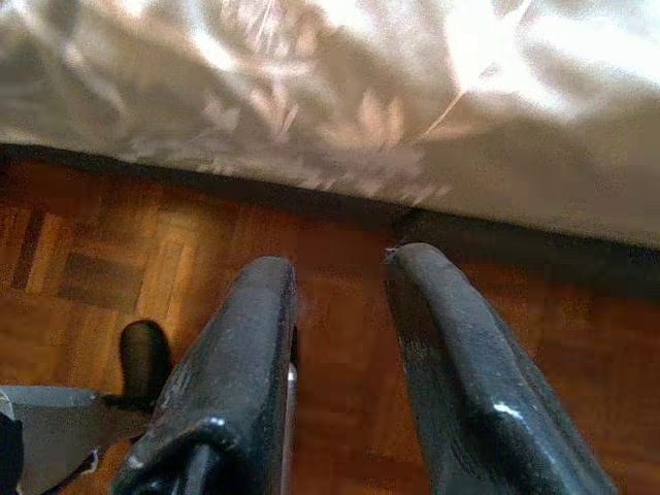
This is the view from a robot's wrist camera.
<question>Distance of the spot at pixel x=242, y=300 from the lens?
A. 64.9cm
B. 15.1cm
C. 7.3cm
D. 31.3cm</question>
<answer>C</answer>
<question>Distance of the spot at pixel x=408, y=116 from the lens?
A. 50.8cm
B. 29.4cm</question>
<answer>B</answer>
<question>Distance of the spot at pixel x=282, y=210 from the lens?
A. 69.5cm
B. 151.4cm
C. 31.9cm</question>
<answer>A</answer>
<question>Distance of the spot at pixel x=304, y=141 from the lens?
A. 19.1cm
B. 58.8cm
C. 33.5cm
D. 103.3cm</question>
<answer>C</answer>
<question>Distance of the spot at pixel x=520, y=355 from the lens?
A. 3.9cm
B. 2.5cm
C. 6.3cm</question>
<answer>C</answer>
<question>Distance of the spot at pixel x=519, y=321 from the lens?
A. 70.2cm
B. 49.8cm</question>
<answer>A</answer>
